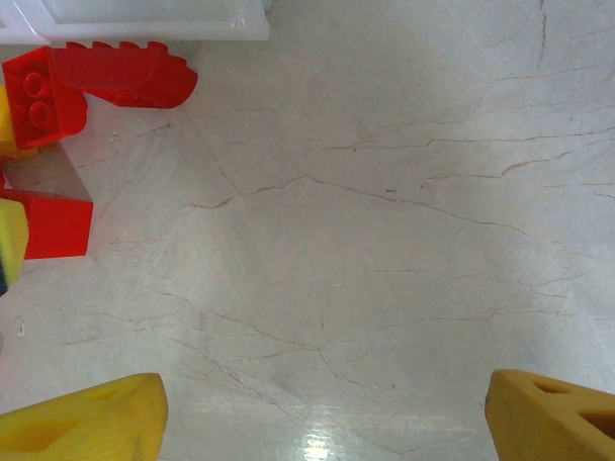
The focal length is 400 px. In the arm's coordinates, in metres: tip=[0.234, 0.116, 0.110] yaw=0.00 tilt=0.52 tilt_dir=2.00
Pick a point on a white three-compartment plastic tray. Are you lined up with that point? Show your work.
White three-compartment plastic tray: pixel (27, 20)
Going straight down, the gripper lands at: (373, 319)
Error right in the image ~ -0.160 m
Error up in the image ~ 0.146 m
Image right, in the arm's axes = (cos(yaw), sin(yaw)) = (cos(0.00), sin(0.00)) = (1.000, 0.000)
Image up, in the arm's axes = (-sin(yaw), cos(yaw)) = (0.000, 1.000)
Move = error right * image right + error up * image up = -0.160 * (1.000, 0.000) + 0.146 * (0.000, 1.000) = (-0.160, 0.146) m
Goal = tip + move = (0.234, 0.116) + (-0.160, 0.146) = (0.074, 0.262) m
Distance to move = sqrt((-0.160)**2 + 0.146**2) = 0.217 m
Lined up (within 0.02 m)? 0.217 >= 0.02, so no
